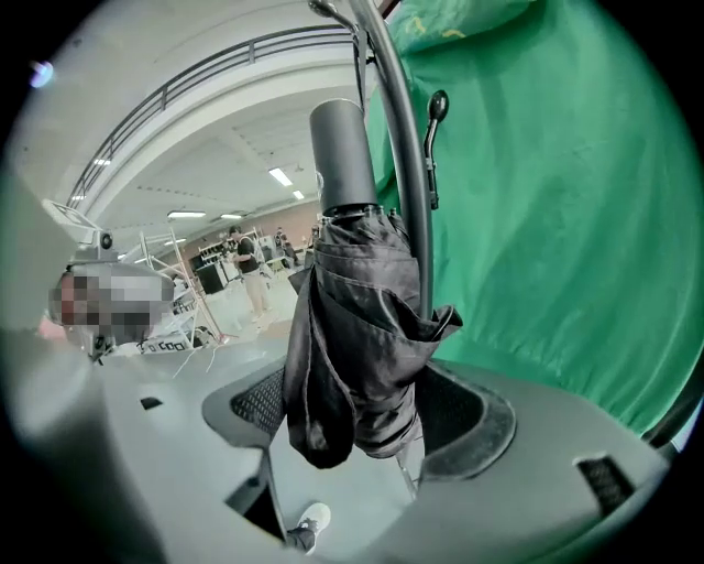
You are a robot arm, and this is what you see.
Q1. Which is at less depth: the folded black umbrella seen at [349, 332] or the spot at [237, 311]?
A1. folded black umbrella seen at [349, 332]

Q2. Quick check: how far is the spot at [348, 123] from the spot at [464, 143]? Give it in centimeters. No need to be exact. Digits only.
A2. 18

Q3. Estimate the depth separation of the spot at [464, 143] relative to the spot at [348, 123]. Give it in centimeters. No need to be exact. Digits only.
A3. 7

Q4. Measure how far the folded black umbrella seen at [349, 332] and the spot at [463, 301] are from each other. Give it in centimeters. No need to be exact. Digits only.
A4. 21

